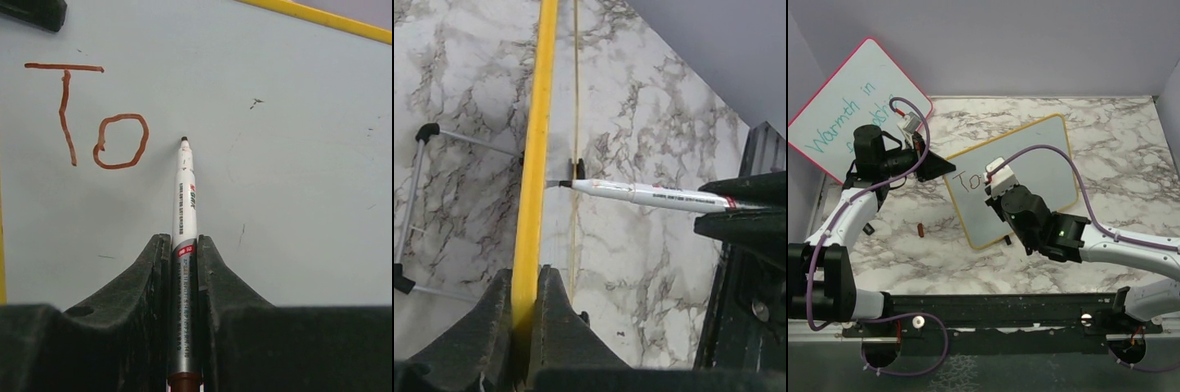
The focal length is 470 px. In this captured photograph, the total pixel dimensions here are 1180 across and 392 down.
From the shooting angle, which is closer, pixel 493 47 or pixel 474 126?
pixel 474 126

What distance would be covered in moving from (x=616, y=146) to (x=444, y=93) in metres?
0.219

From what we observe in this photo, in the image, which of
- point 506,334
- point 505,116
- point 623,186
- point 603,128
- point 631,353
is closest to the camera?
point 506,334

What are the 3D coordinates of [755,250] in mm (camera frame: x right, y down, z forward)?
(82, 28, 242)

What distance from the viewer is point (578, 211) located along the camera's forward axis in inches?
19.16

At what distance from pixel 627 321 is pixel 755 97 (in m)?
0.541

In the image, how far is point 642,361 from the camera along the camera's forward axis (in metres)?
0.446

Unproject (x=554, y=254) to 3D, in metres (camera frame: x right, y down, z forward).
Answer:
(-0.034, 0.055, 0.440)

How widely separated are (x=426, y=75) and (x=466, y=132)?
0.068 m

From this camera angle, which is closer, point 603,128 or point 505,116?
point 505,116

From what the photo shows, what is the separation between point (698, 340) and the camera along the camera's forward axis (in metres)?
0.507

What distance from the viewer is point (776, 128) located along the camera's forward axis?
2.834 ft

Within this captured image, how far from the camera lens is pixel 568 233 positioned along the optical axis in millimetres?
464

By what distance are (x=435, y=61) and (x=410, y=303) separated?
250 millimetres

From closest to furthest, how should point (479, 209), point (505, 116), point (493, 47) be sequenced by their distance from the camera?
point (479, 209)
point (505, 116)
point (493, 47)

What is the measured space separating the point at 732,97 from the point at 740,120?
52 millimetres

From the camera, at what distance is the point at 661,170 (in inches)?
24.21

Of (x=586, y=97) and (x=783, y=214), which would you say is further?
(x=586, y=97)

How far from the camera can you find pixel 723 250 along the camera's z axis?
0.615 meters

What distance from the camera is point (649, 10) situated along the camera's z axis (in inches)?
31.93

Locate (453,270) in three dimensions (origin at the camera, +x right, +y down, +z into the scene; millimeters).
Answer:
(-110, 60, 369)

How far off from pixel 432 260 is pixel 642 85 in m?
0.431

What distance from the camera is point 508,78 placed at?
517 millimetres
